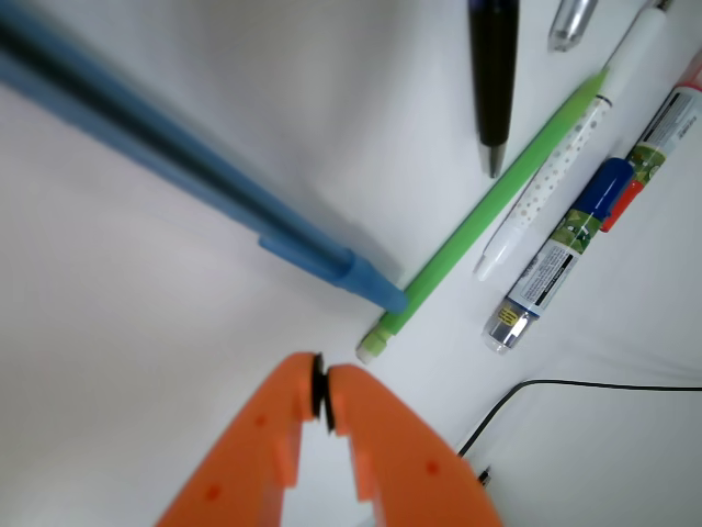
> Find the distance between the light blue pen seen at x=188, y=165 and the camera. Give it in cm.
6.0 centimeters.
> From the camera's point of view, how much farther is the spot at pixel x=414, y=332 than the spot at pixel x=335, y=118, in cm?
9.2 centimeters.
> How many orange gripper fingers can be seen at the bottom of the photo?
Two fingers
> So how far away from us is the lime green pen seen at x=483, y=214 in this picture, in cm?
14.1 centimeters.
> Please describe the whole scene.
Several pens and similar writing tools lie on a pale surface, including a long blue one that crosses over a green one. A thin black cable runs along the lower right. The orange gripper reaches in from the bottom edge.
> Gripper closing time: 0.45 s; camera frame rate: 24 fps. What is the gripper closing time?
The gripper closing time is 0.45 s.
> Tell me the distance between the lime green pen seen at x=483, y=214 and the spot at pixel x=30, y=436. Give it in cm.
14.1 centimeters.
